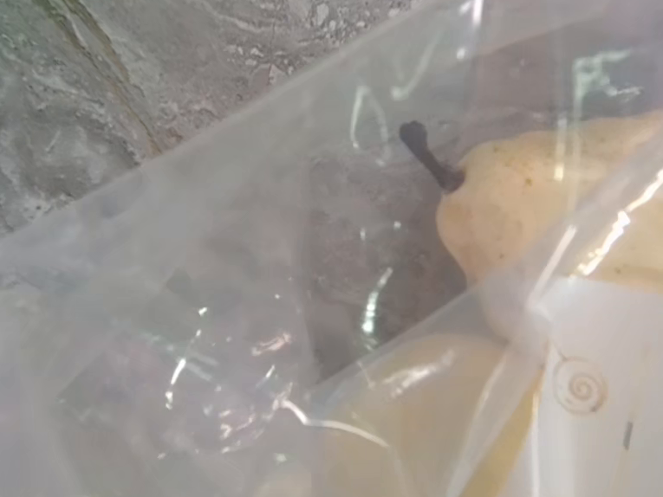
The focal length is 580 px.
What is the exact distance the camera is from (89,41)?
0.152 metres

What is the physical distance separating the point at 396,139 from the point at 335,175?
0.065 ft

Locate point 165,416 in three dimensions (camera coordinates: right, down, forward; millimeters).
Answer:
(-46, 43, 163)

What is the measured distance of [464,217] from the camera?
0.133 metres

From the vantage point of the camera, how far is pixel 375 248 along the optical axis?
0.166m

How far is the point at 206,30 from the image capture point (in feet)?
0.511

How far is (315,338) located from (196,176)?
54 millimetres

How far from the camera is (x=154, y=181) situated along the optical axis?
159 millimetres

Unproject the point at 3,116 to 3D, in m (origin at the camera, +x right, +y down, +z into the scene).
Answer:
(-0.087, -0.033, 0.151)

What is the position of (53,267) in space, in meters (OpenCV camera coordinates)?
(-0.076, 0.004, 0.158)

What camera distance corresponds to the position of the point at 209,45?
0.513 ft

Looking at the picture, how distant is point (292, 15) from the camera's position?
0.158 m

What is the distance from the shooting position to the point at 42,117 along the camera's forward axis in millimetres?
153

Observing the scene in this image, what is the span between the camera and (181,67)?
0.156 m

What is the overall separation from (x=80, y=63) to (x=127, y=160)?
1.06 inches

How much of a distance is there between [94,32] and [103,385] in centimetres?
9.0
